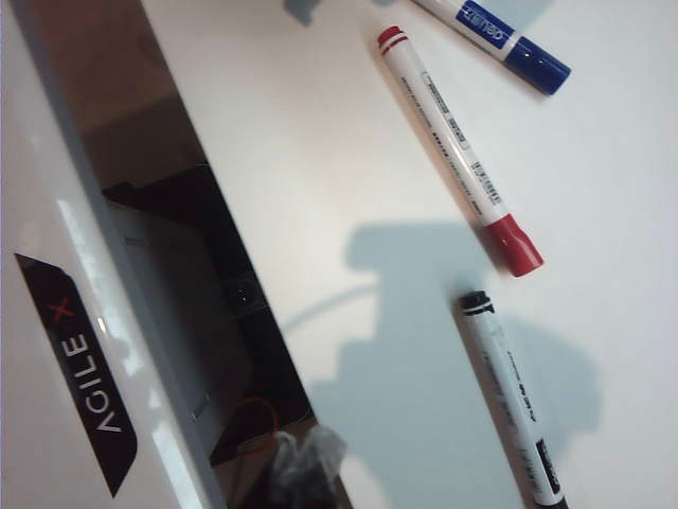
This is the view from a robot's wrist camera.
The object referred to as the red cap @ [521, 255] is roughly 3.0 cm long.
The depth of the red cap @ [521, 255] is 24.4 cm.
